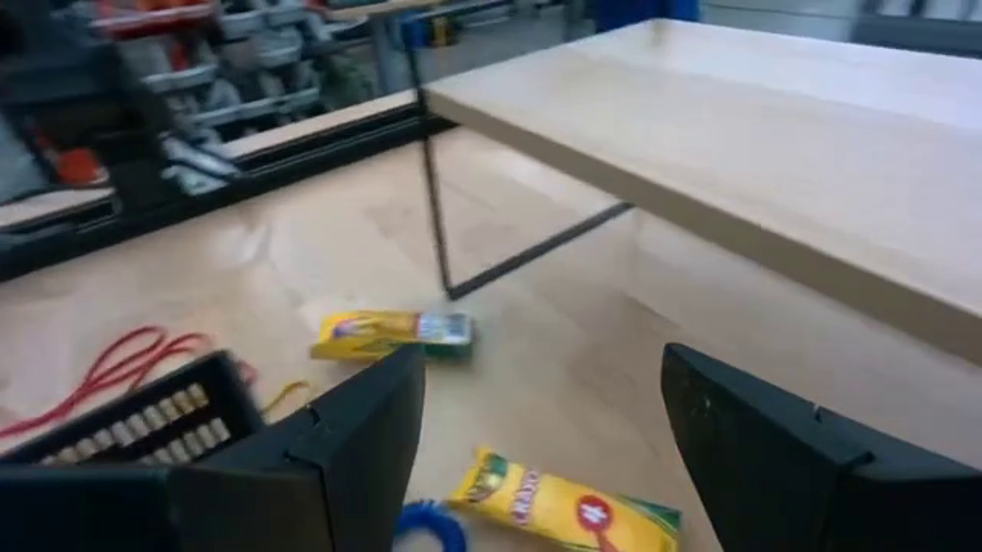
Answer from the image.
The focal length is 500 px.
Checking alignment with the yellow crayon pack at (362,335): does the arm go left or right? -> left
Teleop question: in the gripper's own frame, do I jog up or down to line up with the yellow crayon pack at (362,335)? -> down
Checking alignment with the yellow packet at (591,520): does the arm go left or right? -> right
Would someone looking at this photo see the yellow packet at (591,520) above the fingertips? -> no
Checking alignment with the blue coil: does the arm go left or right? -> left
